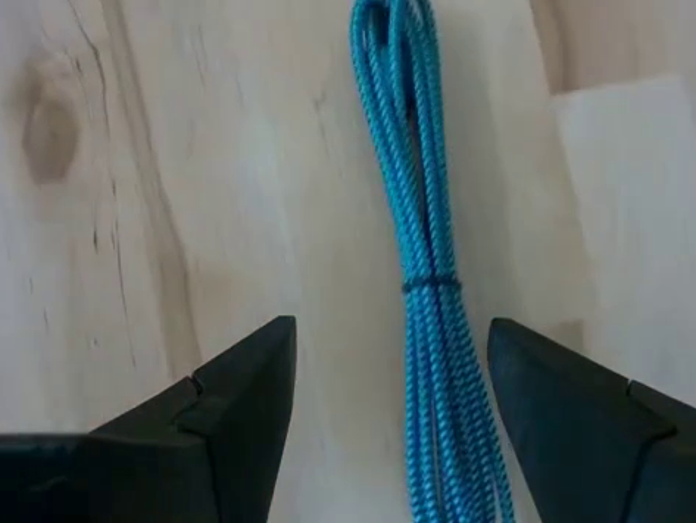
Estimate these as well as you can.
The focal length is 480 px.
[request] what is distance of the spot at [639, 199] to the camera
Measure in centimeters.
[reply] 14.7 centimeters.
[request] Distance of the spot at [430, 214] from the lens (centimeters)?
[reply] 13.1 centimeters.
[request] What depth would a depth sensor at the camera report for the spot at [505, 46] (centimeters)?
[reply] 14.9 centimeters.
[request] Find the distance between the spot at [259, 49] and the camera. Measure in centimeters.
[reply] 14.7 centimeters.
